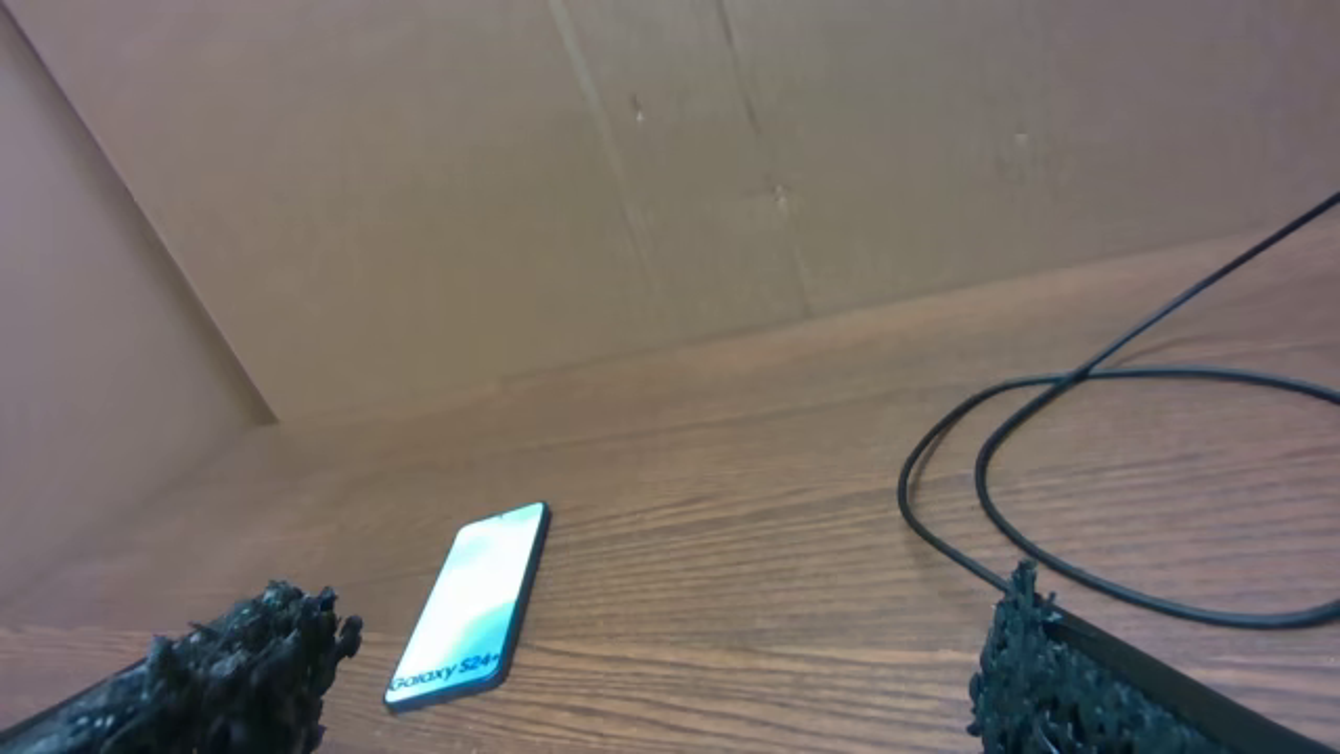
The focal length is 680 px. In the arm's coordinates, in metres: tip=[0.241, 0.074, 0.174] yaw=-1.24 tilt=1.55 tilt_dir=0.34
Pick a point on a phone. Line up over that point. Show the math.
Phone: at (463, 639)
Spot straight below the gripper: below the image
Gap right in the image: about -0.196 m
Gap up in the image: about 0.220 m
Image right, in the arm's axes = (cos(yaw), sin(yaw)) = (cos(-1.24), sin(-1.24)) = (0.325, -0.946)
Image up, in the arm's axes = (-sin(yaw), cos(yaw)) = (0.946, 0.325)
Move = gap right * image right + gap up * image up = -0.196 * (0.325, -0.946) + 0.220 * (0.946, 0.325) = (0.144, 0.257) m
Target = tip + move = (0.241, 0.074) + (0.144, 0.257) = (0.385, 0.331) m
Length of the move = sqrt(0.144^2 + 0.257^2) = 0.295 m
Lined up before the move (within 0.02 m)? 0.295 >= 0.02, so no
